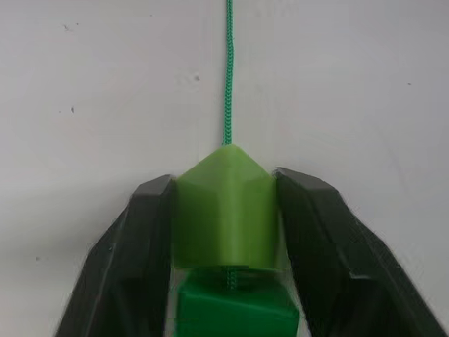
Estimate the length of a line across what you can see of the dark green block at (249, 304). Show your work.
Real span ≈ 2.9 cm
Endpoints: (177, 304), (293, 304)
Span in pixels = 293 - 177 = 116 px
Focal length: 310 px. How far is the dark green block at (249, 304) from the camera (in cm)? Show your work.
Depth = focal length * real span / span in pixels = 310 * 2.9 / 116 = 7.8 cm
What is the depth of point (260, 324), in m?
0.074
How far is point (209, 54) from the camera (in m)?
0.111
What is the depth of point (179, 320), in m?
0.079
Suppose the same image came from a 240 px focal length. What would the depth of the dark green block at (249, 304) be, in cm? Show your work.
Depth = focal length * real span / span in pixels = 240 * 2.9 / 116 = 6.0 cm
